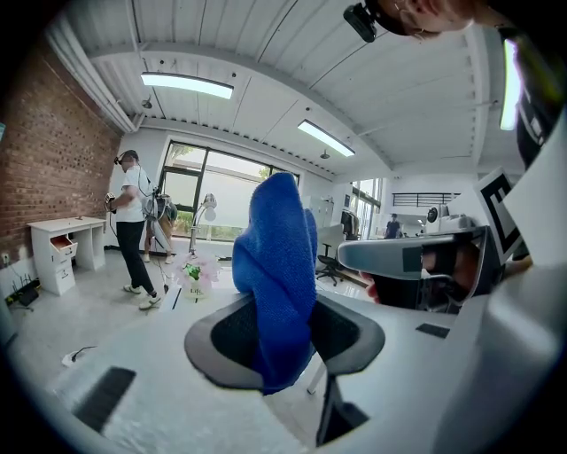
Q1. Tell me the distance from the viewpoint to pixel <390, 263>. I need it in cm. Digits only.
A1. 8.3

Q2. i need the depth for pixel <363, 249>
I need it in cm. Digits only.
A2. 10.3

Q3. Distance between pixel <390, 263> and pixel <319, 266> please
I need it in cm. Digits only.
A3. 332.3

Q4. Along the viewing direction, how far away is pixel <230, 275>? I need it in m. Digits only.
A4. 0.727

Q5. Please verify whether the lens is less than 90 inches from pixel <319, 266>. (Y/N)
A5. N

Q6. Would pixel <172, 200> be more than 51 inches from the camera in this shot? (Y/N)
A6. Y

